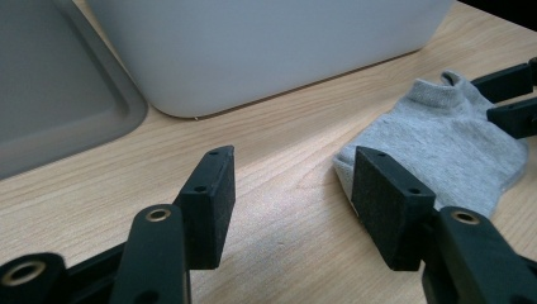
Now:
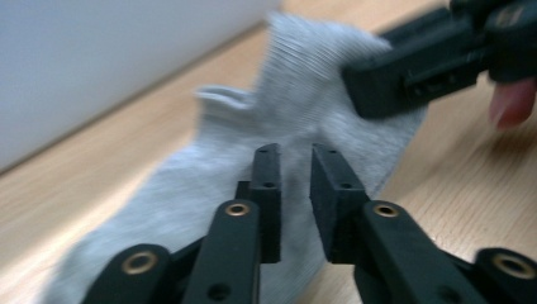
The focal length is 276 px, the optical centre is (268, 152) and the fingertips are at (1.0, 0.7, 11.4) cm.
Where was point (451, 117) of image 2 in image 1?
out of view
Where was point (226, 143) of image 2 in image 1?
[444, 96]
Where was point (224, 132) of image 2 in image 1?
[443, 81]
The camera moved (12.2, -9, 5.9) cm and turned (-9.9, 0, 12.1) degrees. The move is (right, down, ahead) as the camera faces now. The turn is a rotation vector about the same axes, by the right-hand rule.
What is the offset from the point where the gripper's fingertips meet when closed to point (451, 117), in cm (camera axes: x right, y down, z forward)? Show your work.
Same point in image 1: out of view, so can't triangulate
Estimated depth ≈ 15.5 cm
Right of the camera = (x − centre x) × depth / focal length = (451 − 268) × 15.5 / 276 = 10.3 cm
Down from the camera = (y − centre y) × depth / focal length = (117 − 152) × 15.5 / 276 = -2.0 cm
Offset = (right, down, depth) − fingertips = (10.3, -2.0, 15.5) − (1.0, 0.7, 11.4) = (9.3, -2.7, 4.1) cm
Would closing now pinch that exact spot? no
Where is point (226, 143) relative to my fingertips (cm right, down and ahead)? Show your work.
Same point in image 1: (444, 96)
Lens distortion: small
Corrected for the turn = (444, 96) rotated by (9.9, 0, -12.1) degrees = (434, 5)
Disparity in x = 434 − 226 = 208 px
Pixels from centre = 434 − 268 = 166 px
Depth = (focal length × move right − pixels from centre × move ahead) / disparity = (276 × 12.2 − 166 × 5.9) / 208 = (3367.2 − 979.4) / 208 = 2387.8 / 208 = 11.5 cm
Right of the camera = (x − centre x) × depth / focal length = (226 − 268) × 11.5 / 276 = -1.8 cm
Down from the camera = (y − centre y) × depth / focal length = (143 − 152) × 11.5 / 276 = -0.4 cm
Offset = (right, down, depth) − fingertips = (-1.8, -0.4, 11.5) − (1.0, 0.7, 11.4) = (-2.8, -1.1, 0.1) cm
Would closing now pinch that exact spot? maybe
